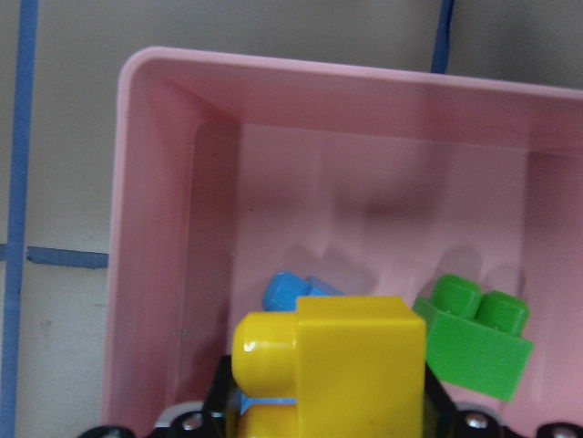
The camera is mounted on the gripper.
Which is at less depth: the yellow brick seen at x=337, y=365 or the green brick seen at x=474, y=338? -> The yellow brick.
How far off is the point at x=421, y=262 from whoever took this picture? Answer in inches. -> About 10.2 in.
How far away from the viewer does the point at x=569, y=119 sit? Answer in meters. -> About 0.179 m.
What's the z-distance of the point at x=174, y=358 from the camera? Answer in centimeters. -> About 25.3 cm.
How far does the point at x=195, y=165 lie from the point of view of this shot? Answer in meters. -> About 0.246 m.
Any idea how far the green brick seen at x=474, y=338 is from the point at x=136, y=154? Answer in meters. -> About 0.198 m.
